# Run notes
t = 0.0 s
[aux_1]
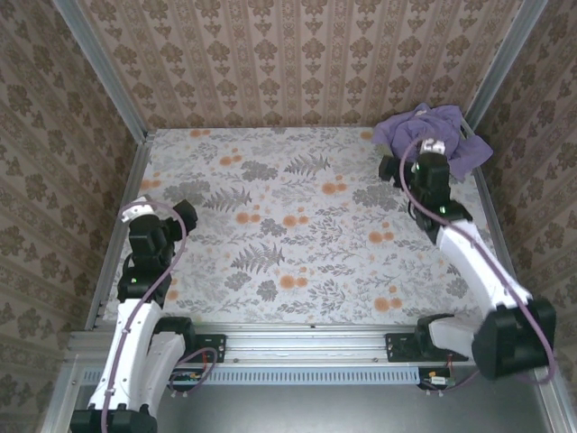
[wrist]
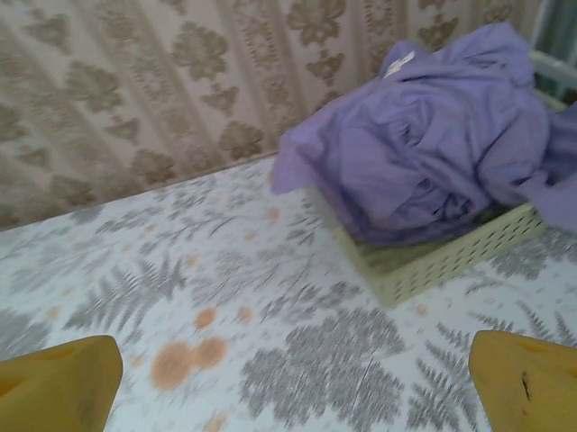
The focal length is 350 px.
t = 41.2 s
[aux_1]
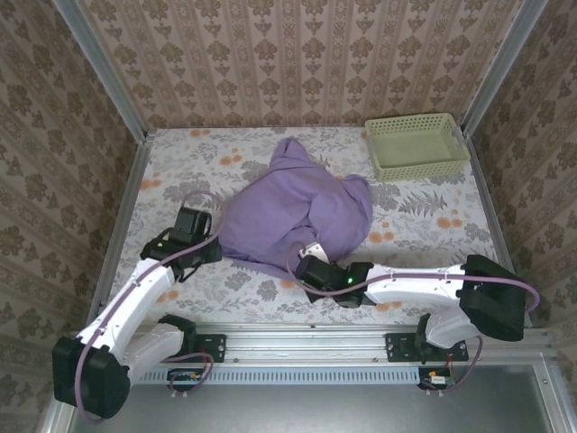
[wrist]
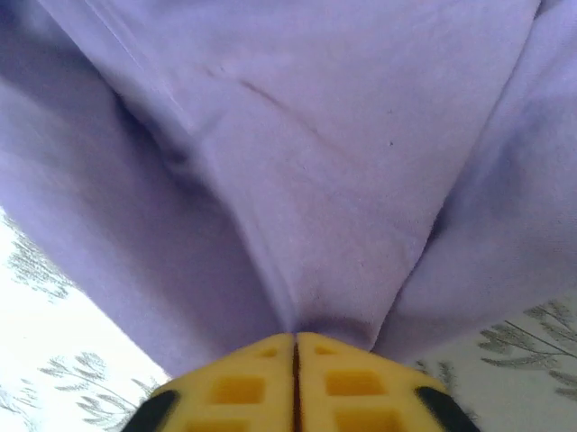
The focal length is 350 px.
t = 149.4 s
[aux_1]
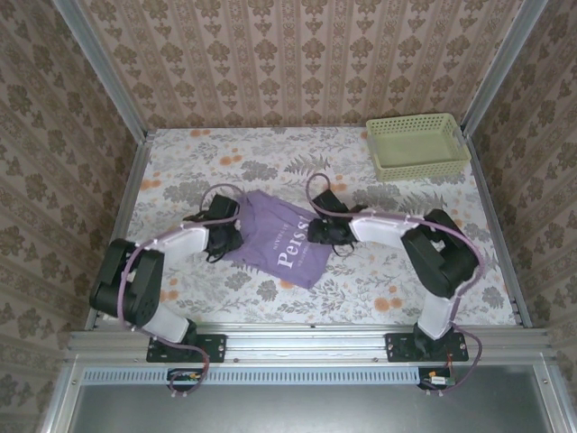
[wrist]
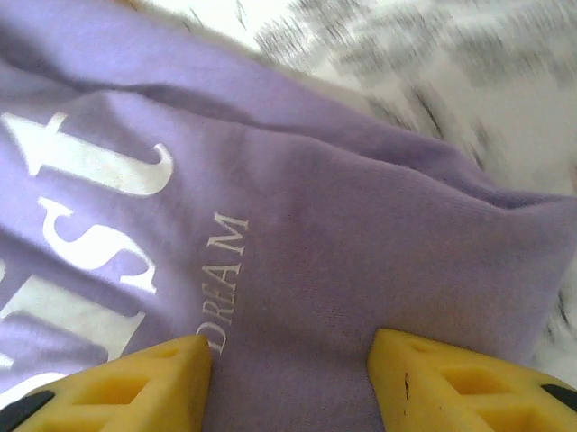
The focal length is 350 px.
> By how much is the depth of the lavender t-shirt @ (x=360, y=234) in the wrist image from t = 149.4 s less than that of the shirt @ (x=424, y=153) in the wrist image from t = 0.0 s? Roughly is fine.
250 mm
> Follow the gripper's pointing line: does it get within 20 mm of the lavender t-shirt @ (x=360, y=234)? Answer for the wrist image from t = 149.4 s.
no
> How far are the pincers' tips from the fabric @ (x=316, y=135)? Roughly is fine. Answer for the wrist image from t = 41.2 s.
about 80 mm
